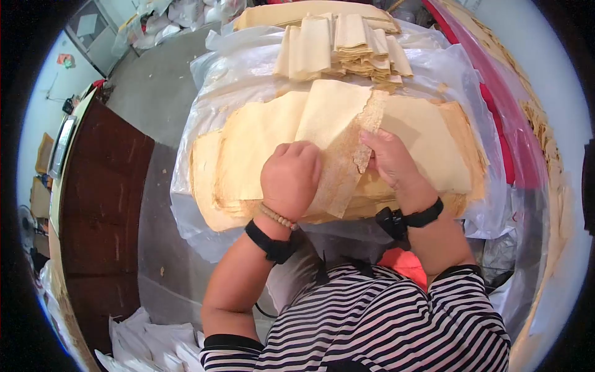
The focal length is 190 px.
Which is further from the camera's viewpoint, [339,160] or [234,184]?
[234,184]

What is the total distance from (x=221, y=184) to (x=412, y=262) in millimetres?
559

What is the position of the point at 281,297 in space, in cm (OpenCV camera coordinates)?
(-7.2, 28.7, 43.8)

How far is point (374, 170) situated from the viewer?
0.37m

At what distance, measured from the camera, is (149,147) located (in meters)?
1.16

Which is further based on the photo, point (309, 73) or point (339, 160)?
point (309, 73)

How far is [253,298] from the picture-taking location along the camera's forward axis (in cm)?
25.9

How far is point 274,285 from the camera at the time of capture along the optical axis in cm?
45.3

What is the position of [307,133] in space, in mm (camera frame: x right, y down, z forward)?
(-3, -112, 375)

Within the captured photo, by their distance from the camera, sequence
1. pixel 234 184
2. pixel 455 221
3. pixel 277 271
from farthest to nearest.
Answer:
pixel 277 271
pixel 234 184
pixel 455 221

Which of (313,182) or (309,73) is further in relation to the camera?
(309,73)

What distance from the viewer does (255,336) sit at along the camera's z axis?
0.24 metres

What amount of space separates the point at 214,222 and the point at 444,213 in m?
0.51

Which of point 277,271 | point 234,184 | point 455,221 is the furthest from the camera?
point 277,271

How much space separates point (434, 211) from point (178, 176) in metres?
0.63

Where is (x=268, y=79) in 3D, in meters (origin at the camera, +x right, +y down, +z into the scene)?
(-0.127, -0.342, 0.519)

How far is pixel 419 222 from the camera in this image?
293 millimetres

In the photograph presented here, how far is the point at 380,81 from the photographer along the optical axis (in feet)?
1.70

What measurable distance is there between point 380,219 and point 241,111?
16.75 inches

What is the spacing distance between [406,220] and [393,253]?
0.951 ft

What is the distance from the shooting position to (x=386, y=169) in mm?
301

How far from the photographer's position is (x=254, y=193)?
389mm

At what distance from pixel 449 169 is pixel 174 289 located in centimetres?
154.5
